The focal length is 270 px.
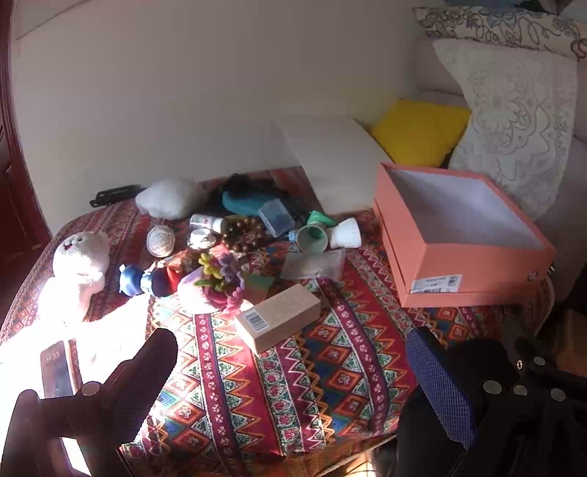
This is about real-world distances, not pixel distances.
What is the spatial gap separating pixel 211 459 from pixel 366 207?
2.032 ft

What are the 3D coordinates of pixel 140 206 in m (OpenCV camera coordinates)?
(-0.425, -0.120, 0.687)

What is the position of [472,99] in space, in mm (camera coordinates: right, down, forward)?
(553, -456, 611)

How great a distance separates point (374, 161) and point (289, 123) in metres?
0.321

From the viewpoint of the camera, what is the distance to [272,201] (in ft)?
1.845

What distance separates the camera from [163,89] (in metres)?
0.729

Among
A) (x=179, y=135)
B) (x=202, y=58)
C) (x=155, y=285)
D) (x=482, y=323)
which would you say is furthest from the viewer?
(x=179, y=135)

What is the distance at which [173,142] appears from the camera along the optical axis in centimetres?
84.3

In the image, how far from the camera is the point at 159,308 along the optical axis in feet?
1.366

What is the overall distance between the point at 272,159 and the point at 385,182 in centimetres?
54.7

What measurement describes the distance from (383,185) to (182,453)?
0.592 meters

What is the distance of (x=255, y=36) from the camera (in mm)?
706

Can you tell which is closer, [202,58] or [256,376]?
[256,376]

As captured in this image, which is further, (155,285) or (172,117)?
(172,117)

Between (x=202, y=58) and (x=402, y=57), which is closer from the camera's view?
(x=202, y=58)

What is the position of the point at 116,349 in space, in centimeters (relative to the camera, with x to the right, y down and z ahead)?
(-27.0, 15.5, 34.3)

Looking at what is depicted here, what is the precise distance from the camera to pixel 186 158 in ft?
2.910

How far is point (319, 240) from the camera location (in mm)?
531

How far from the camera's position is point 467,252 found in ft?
0.910

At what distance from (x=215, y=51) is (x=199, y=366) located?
898 millimetres

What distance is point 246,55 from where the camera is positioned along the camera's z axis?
74.1 centimetres

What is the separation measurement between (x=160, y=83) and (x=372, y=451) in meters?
1.210

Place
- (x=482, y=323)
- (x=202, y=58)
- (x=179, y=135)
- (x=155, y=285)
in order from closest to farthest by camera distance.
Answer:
(x=482, y=323), (x=155, y=285), (x=202, y=58), (x=179, y=135)
